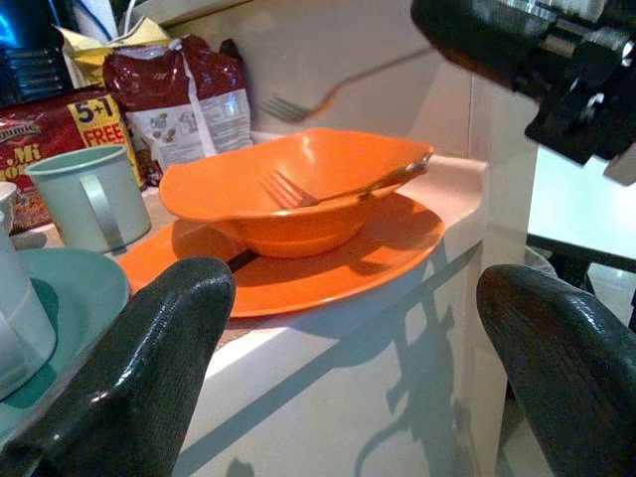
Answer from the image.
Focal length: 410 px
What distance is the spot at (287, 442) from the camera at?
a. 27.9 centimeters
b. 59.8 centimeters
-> a
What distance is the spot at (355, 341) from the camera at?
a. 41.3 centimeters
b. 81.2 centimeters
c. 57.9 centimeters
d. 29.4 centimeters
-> d
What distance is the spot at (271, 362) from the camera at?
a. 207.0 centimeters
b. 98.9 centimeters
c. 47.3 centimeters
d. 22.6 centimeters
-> d
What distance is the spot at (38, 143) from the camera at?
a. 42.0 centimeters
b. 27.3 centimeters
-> a
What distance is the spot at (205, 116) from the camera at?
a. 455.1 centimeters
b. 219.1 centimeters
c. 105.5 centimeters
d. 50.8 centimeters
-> d
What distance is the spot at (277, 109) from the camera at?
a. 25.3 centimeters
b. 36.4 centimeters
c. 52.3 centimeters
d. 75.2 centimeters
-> c
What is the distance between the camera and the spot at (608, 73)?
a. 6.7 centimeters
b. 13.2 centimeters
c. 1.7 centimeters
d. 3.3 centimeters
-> b
